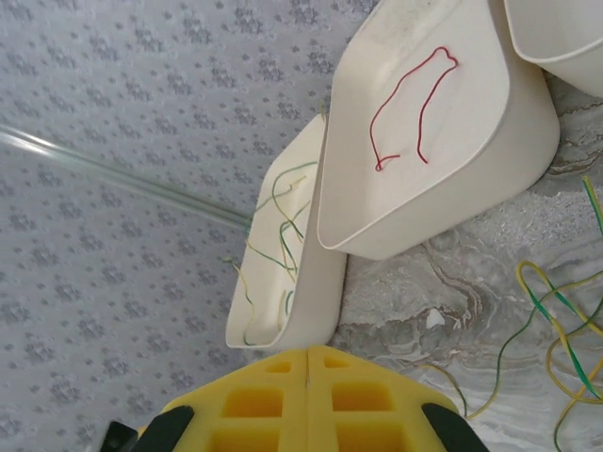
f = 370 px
1. Report the depth value at the spot at (105, 181). Answer in cm. Answer in a sentence.
From the viewpoint of this photo, the spot at (105, 181) is 85.9 centimetres away.
2. Estimate how far from the lens the spot at (133, 426) is. Answer in cm. Answer in a sentence.
The distance between the lens and the spot at (133, 426) is 67.2 centimetres.
3. please estimate depth for the spot at (258, 358)
Answer in cm. Answer in a sentence.
From where the picture was taken, the spot at (258, 358) is about 67.3 centimetres away.
4. What is the true 3D distance from the spot at (374, 421) to the spot at (258, 358), in cm? Answer in a sentence.
The actual distance between the spot at (374, 421) and the spot at (258, 358) is close to 65.6 centimetres.
5. Please report the distance between the lens and the spot at (279, 131). Answer in cm. Answer in a sentence.
Looking through the camera, the spot at (279, 131) is about 73.7 centimetres away.
6. Checking: how far is the spot at (432, 394) from my camera right now, in cm? Answer in a sentence.
The scene depth at the spot at (432, 394) is 6.7 centimetres.
7. I wonder if the spot at (460, 256) is further away from the camera than the spot at (374, 421). (Y/N)
Y.
